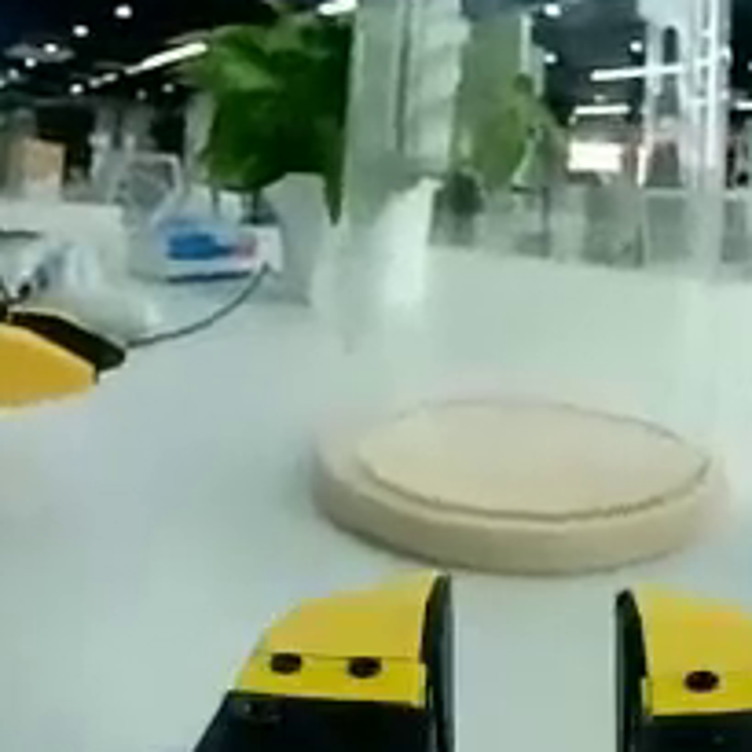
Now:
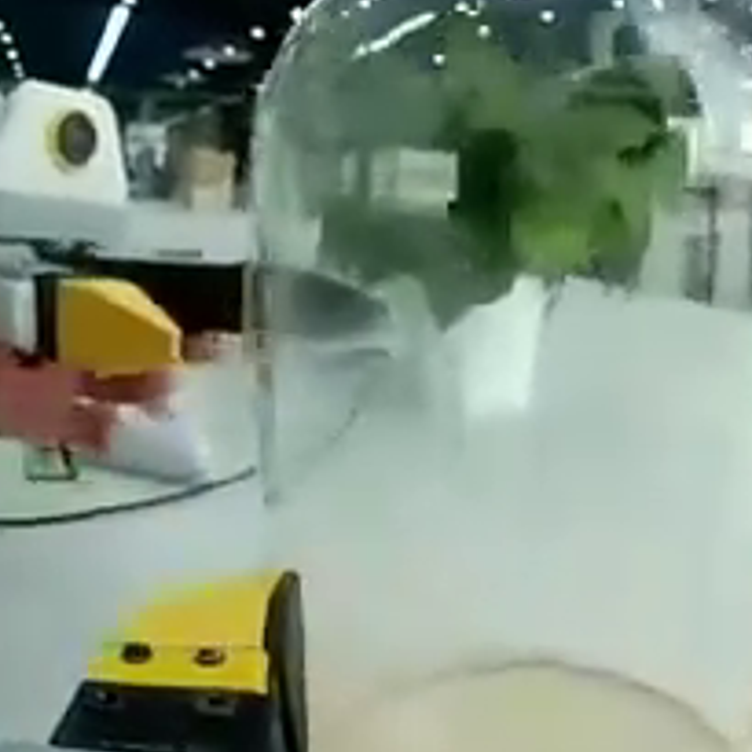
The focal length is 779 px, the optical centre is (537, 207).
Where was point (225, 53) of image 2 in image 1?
[46, 51]
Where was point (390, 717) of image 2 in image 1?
[396, 423]
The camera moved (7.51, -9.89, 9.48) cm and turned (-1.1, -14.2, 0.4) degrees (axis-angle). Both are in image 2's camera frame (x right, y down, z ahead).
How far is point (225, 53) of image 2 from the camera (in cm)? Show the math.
In image 1: (46, 51)
Lens distortion: too large to triangulate
Estimated depth ≈ 511.7 cm
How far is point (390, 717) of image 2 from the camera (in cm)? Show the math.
In image 1: (396, 423)
Lens distortion: too large to triangulate
Estimated depth ≈ 23.7 cm
